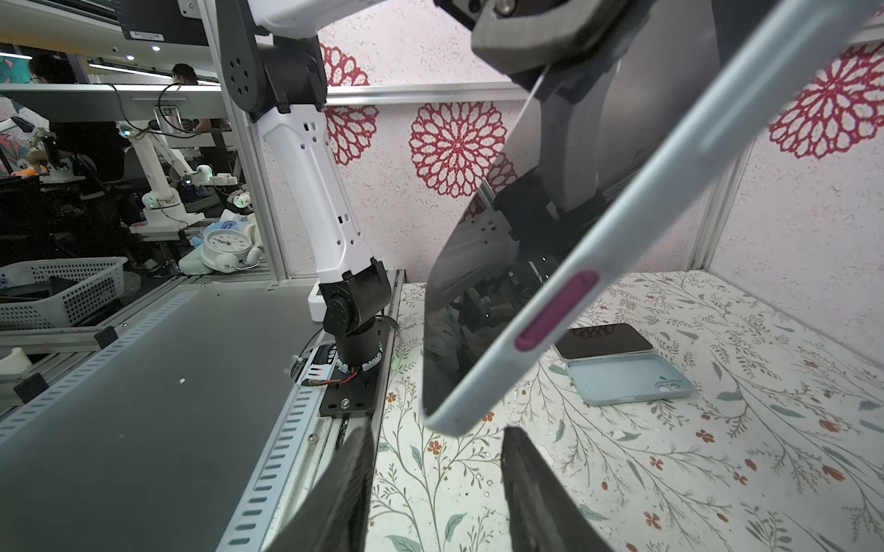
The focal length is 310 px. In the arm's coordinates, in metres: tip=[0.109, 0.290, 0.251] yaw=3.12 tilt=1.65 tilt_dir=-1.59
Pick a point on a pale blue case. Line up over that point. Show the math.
Pale blue case: pixel (624, 378)
Spot straight below the gripper: (440, 446)
Error right in the image: about 0.252 m
Error up in the image: about 0.286 m
Image right, in the arm's axes = (cos(yaw), sin(yaw)) = (cos(3.12), sin(3.12)) = (-1.000, 0.022)
Image up, in the arm's axes = (-sin(yaw), cos(yaw)) = (-0.022, -1.000)
Move = error right * image right + error up * image up = 0.252 * (-1.000, 0.022) + 0.286 * (-0.022, -1.000) = (-0.258, -0.280) m
New position = tip + move = (0.109, 0.290) + (-0.258, -0.280) = (-0.149, 0.010) m
Distance to move = sqrt((-0.258)^2 + (-0.280)^2) = 0.381 m
Lined up before moving (within 0.02 m)? 0.381 >= 0.02, so no
